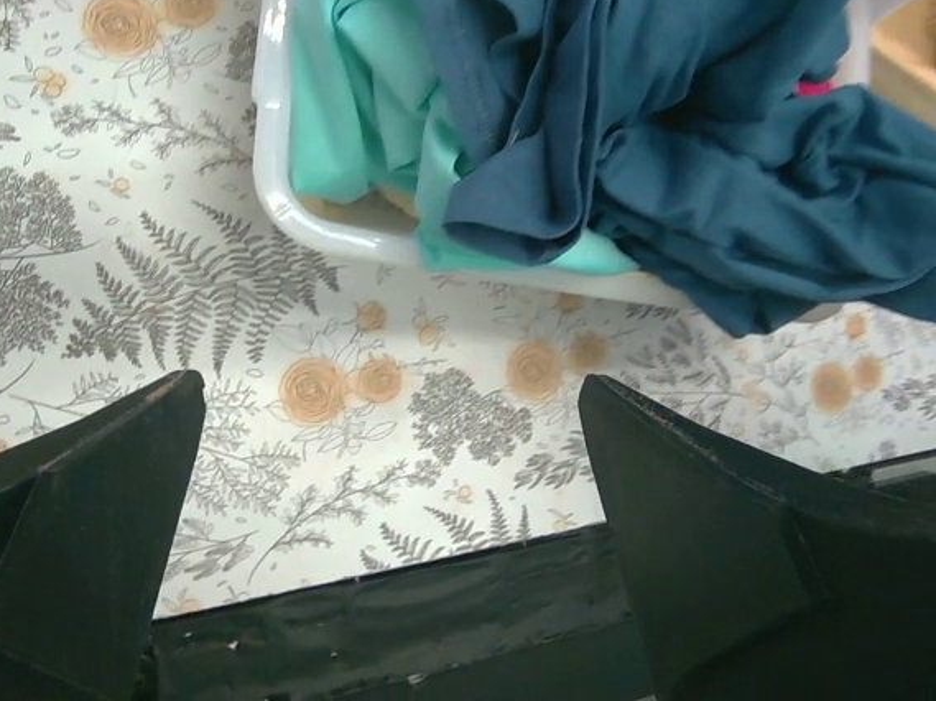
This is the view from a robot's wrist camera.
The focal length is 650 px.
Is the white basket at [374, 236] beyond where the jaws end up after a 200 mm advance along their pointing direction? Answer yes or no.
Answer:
No
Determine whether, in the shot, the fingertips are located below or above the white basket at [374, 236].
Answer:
Below
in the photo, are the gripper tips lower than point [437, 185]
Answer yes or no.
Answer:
Yes
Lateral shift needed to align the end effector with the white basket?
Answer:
Left 10 mm
